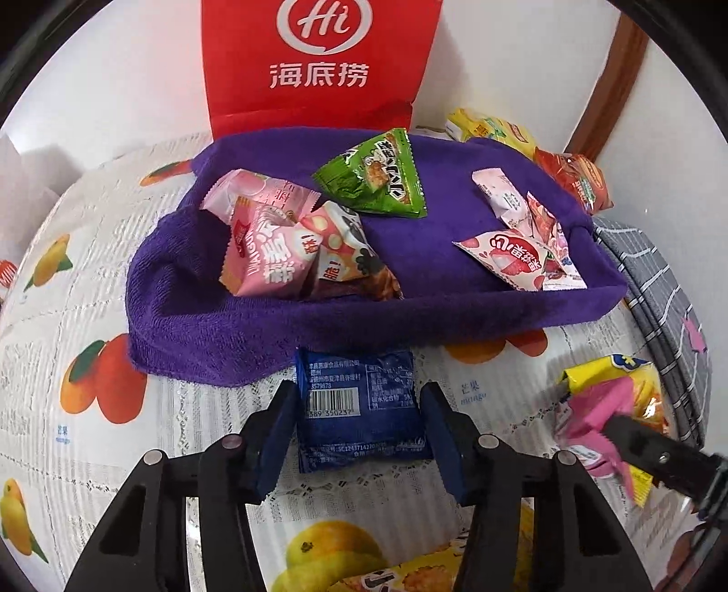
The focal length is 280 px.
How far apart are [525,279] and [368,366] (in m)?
0.12

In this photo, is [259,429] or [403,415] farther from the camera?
[403,415]

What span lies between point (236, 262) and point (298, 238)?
2.6cm

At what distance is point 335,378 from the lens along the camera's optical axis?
11.5 centimetres

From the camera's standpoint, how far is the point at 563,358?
155mm

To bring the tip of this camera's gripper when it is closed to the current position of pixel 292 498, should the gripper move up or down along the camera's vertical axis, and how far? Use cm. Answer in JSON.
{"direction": "down", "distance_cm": 4.3}

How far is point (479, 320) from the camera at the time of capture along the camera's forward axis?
0.430 feet

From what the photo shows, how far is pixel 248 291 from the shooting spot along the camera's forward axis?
0.10 metres

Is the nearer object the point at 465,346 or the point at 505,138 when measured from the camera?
the point at 465,346

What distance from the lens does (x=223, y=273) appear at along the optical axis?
0.09m

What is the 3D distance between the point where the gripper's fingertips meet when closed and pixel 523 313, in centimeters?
9.9

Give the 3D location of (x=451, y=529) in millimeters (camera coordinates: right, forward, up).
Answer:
(43, 97, -98)

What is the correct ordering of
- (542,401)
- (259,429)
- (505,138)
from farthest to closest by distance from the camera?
(505,138)
(542,401)
(259,429)

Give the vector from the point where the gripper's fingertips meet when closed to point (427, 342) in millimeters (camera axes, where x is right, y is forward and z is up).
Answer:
(34, 5, 22)

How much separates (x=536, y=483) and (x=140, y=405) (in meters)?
0.17

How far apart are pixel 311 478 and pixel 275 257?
0.309 ft

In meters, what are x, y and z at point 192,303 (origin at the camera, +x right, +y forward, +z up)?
(-0.080, 0.118, 0.006)

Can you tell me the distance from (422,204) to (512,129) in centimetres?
31.2

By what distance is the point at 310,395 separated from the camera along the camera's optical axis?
0.369ft

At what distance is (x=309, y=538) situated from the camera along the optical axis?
0.09m

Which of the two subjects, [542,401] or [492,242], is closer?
[542,401]

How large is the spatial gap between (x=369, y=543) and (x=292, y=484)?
1.71 inches

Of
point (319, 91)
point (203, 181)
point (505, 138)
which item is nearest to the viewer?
point (203, 181)

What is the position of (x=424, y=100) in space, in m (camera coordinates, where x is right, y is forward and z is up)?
(0.102, 0.332, 0.337)

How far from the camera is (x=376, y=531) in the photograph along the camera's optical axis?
3.75 inches

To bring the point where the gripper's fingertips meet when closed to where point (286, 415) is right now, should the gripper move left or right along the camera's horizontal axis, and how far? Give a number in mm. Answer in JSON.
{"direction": "left", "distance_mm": 26}

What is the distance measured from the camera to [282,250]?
106 mm
